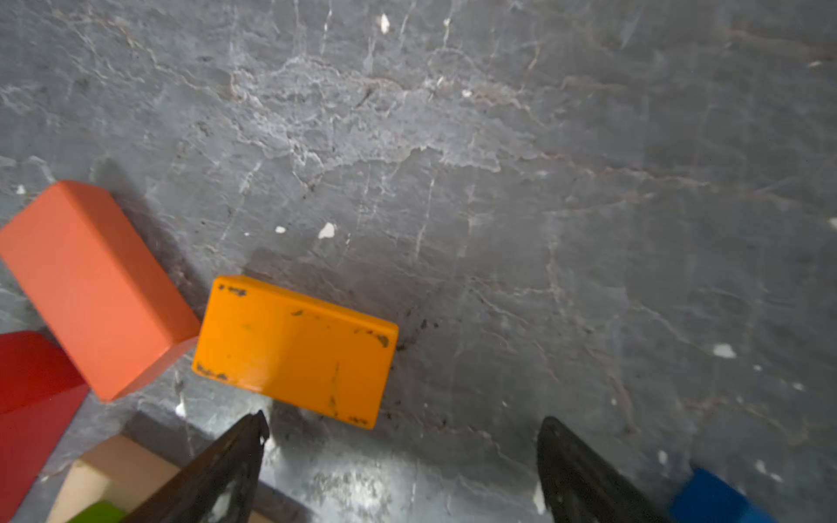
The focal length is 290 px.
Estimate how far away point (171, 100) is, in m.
0.103
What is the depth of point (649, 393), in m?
0.098
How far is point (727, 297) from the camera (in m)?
0.097
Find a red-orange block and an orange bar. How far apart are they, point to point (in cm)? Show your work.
Red-orange block: at (97, 286), depth: about 8.8 cm
Orange bar: at (286, 345), depth: about 8.7 cm
Gap across the image: about 6.0 cm
Depth gap = 8.8 - 8.7 = 0.1 cm
Straight-line distance = sqrt(gap across the image^2 + depth gap^2) = sqrt(6.0^2 + 0.1^2) = 6.0 cm
